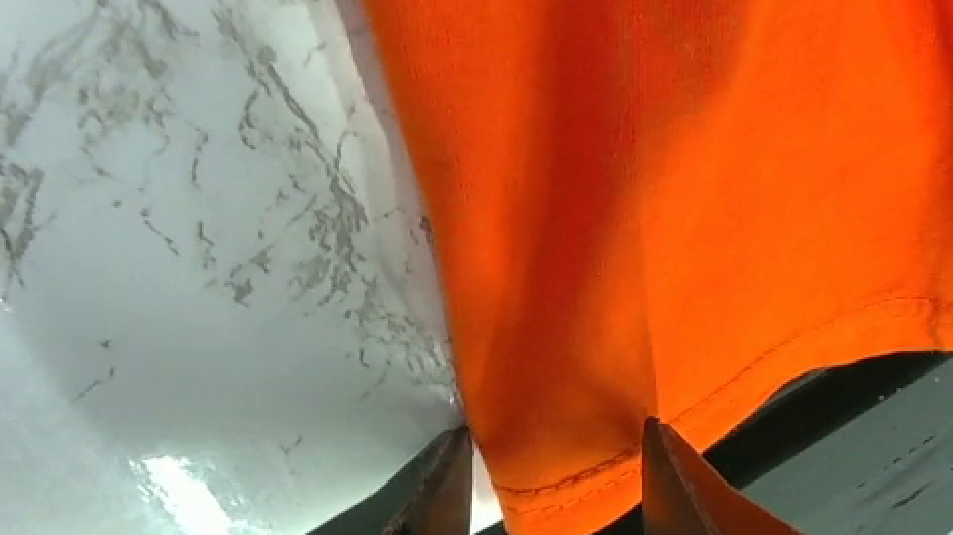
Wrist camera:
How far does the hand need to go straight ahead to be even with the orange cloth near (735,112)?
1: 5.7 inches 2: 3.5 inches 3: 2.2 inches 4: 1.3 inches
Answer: 4
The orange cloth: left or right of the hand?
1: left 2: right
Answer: 2
